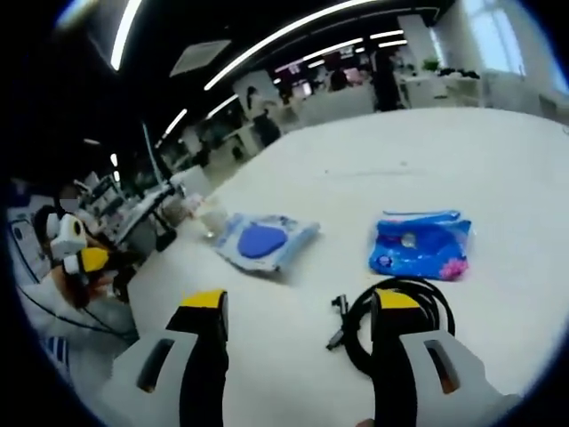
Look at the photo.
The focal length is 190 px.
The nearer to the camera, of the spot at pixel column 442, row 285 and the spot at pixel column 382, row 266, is the spot at pixel column 442, row 285.
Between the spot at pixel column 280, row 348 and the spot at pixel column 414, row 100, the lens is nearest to the spot at pixel column 280, row 348.
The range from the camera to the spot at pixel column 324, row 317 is 19 cm.
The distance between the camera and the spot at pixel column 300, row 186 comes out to 47 cm.
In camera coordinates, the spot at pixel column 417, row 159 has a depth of 35 cm.
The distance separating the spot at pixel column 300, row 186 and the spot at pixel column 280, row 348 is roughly 37 cm.
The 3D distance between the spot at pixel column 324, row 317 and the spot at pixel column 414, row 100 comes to 313 cm.
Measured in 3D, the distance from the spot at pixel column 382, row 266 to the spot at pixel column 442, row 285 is 8 cm.
